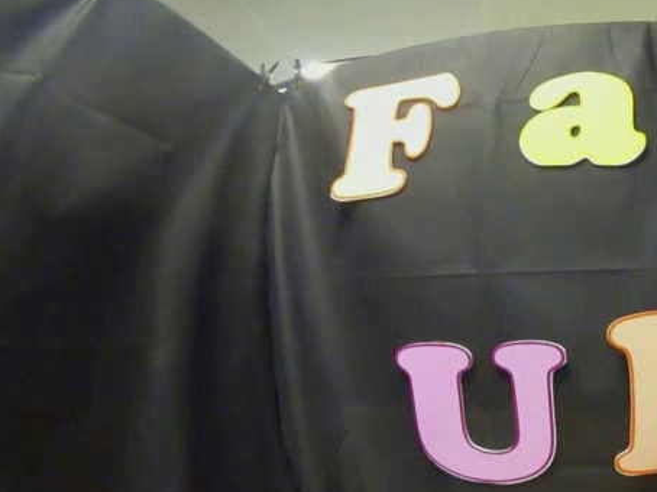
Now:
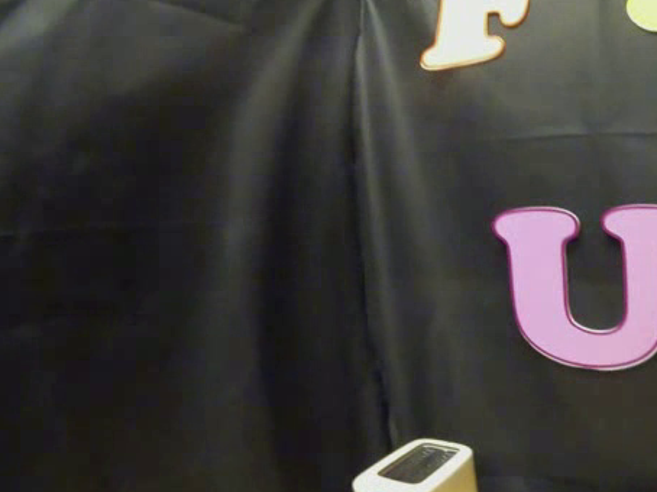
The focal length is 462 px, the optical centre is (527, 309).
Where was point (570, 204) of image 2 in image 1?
[464, 340]
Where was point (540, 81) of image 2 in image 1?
[437, 218]
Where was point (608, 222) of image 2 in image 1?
[497, 356]
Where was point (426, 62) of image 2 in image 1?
[335, 193]
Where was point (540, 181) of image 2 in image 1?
[438, 315]
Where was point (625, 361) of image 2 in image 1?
[521, 476]
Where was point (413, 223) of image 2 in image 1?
[322, 348]
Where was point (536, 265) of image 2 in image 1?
[435, 394]
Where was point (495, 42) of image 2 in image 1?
[398, 175]
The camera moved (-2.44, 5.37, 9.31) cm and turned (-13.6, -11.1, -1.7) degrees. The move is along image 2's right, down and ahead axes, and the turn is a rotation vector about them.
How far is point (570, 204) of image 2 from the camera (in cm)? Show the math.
Same point in image 1: (464, 340)
Lens distortion: too large to triangulate
Depth by eye ≈ 80.2 cm
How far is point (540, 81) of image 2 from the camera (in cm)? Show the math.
Same point in image 1: (437, 218)
Lens distortion: too large to triangulate
Depth by eye ≈ 79.3 cm
